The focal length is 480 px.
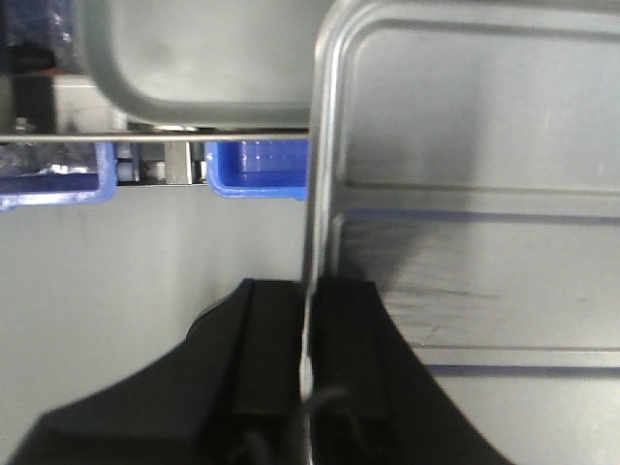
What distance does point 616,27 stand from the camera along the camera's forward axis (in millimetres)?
115

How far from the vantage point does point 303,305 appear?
0.348 feet

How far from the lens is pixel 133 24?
0.681ft

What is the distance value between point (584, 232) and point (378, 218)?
5.8cm

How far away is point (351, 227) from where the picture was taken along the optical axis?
0.128 m

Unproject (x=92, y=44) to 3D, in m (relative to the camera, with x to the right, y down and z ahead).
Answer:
(-0.086, -0.070, 0.202)

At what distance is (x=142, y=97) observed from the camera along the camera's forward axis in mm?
216

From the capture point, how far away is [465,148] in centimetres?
12.5

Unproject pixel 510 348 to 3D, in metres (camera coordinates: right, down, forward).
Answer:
(0.062, 0.040, 0.142)

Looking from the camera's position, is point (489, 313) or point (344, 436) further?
point (489, 313)

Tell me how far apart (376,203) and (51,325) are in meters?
1.032

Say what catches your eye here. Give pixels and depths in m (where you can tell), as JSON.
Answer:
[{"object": "tray", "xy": [484, 194], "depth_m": 0.129}, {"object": "blue box", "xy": [257, 170]}]

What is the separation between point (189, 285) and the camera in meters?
1.015

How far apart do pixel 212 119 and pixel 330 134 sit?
116 mm

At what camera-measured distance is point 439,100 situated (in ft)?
0.388

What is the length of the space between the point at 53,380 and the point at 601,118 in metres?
1.120

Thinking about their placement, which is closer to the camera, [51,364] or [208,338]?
[208,338]

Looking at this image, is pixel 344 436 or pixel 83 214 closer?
pixel 344 436
